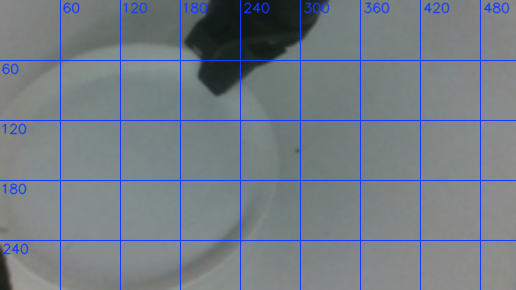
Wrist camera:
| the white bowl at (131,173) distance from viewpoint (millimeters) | 592 |
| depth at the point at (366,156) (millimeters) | 601 |
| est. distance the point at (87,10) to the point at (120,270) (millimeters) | 246 |
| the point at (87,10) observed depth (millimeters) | 686 |
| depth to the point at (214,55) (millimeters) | 531 |
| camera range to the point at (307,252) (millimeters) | 557 |
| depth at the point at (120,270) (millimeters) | 545 |
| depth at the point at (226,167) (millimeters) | 594 |
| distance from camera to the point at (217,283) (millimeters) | 543 |
